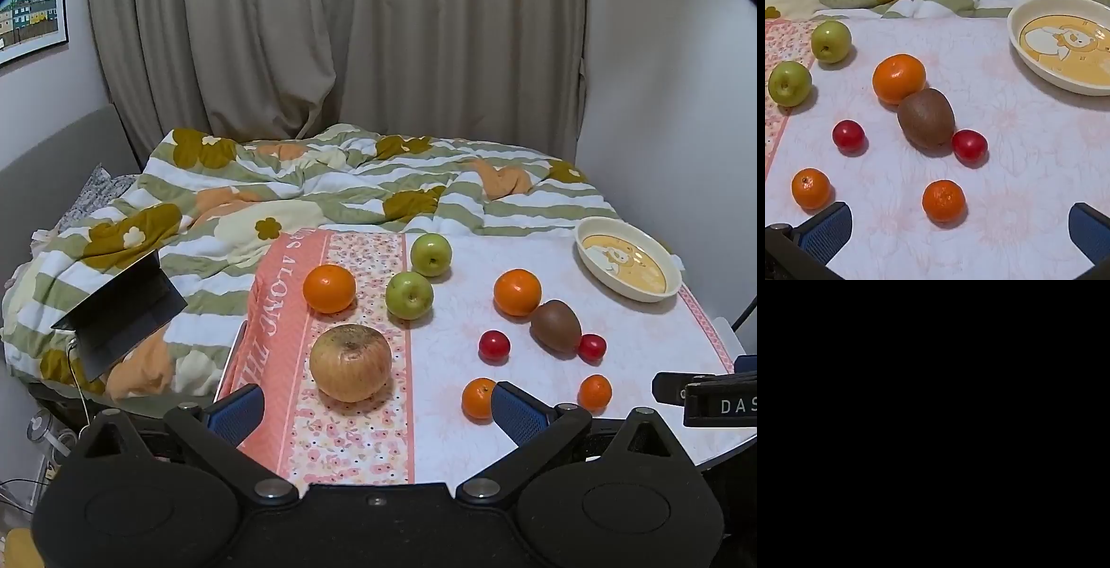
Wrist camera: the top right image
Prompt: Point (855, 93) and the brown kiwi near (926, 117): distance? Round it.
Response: ~12 cm

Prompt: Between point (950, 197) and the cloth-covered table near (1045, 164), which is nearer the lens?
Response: point (950, 197)

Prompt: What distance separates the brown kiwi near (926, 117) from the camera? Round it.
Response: ~32 cm

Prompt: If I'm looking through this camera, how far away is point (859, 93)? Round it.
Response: ~39 cm

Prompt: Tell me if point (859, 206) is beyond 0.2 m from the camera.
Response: yep

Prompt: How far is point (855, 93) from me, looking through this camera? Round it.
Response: ~39 cm

